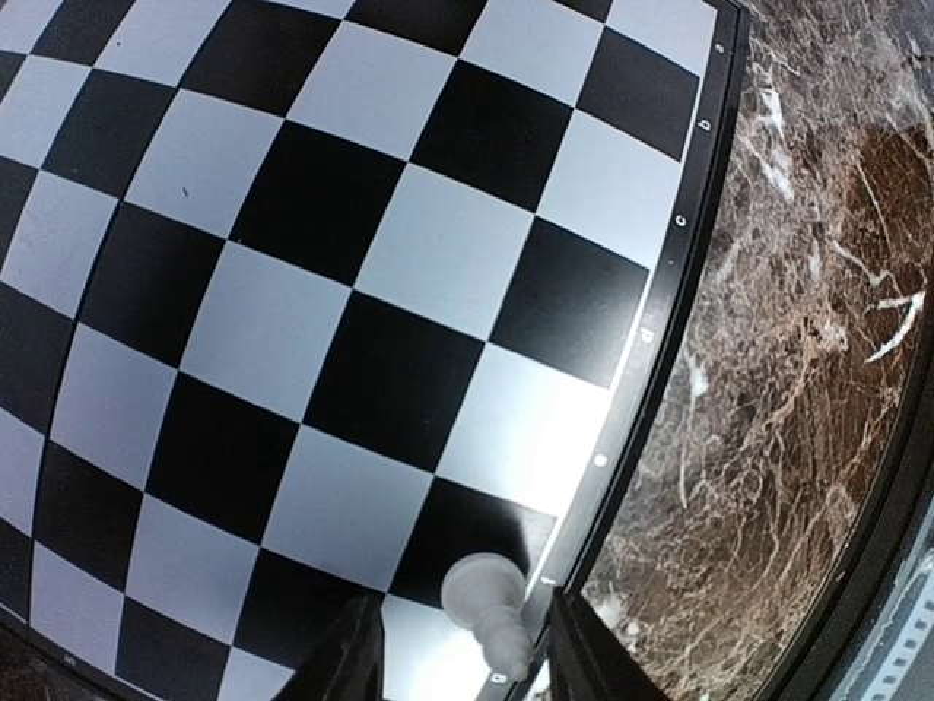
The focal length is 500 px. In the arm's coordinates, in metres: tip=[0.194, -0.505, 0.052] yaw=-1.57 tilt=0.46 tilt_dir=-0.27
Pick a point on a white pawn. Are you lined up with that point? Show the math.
White pawn: at (485, 587)
Going straight down, the gripper lands at: (466, 617)
Gap right in the picture ≈ 0.005 m
Gap up in the picture ≈ 0.004 m
Picture right, in the arm's axes = (cos(yaw), sin(yaw)) = (cos(-1.57), sin(-1.57)) = (0.001, -1.000)
Picture up, in the arm's axes = (-sin(yaw), cos(yaw)) = (1.000, 0.001)
Move = gap right × picture right + gap up × picture up = 0.005 × (0.001, -1.000) + 0.004 × (1.000, 0.001) = (0.004, -0.005) m
Target = tip + move = (0.194, -0.505) + (0.004, -0.005) = (0.198, -0.510) m
Length of the move = √(0.004² + (-0.005)²) = 0.006 m
Lined up (within 0.02 m)? 0.006 < 0.02, so yes
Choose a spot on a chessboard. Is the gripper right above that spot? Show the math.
Chessboard: at (345, 259)
Going straight down, the gripper lands at: (466, 617)
Gap right in the picture ≈ -0.024 m
Gap up in the picture ≈ 0.075 m
Picture right, in the arm's axes = (cos(yaw), sin(yaw)) = (cos(-1.57), sin(-1.57)) = (0.001, -1.000)
Picture up, in the arm's axes = (-sin(yaw), cos(yaw)) = (1.000, 0.001)
Move = gap right × picture right + gap up × picture up = -0.024 × (0.001, -1.000) + 0.075 × (1.000, 0.001) = (0.075, 0.024) m
Target = tip + move = (0.194, -0.505) + (0.075, 0.024) = (0.269, -0.481) m
Length of the move = √(0.075² + 0.024²) = 0.079 m
Lined up (within 0.02 m)? 0.079 ≥ 0.02, so no
